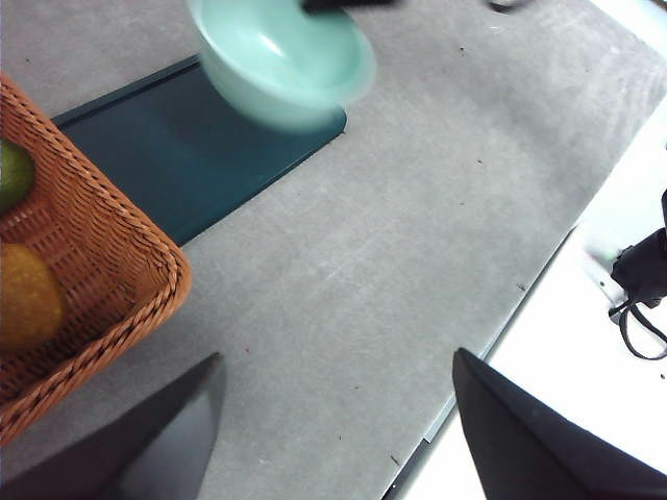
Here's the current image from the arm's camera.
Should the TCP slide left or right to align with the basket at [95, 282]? Left.
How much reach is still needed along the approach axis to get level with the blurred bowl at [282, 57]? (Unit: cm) 35.9 cm.
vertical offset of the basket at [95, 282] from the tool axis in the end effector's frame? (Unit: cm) 7.6 cm down.
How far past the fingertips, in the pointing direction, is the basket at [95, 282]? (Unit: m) 0.220 m.
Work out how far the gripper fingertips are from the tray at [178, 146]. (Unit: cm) 37.6 cm.
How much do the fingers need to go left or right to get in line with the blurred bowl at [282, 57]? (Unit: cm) 5.4 cm to the left.
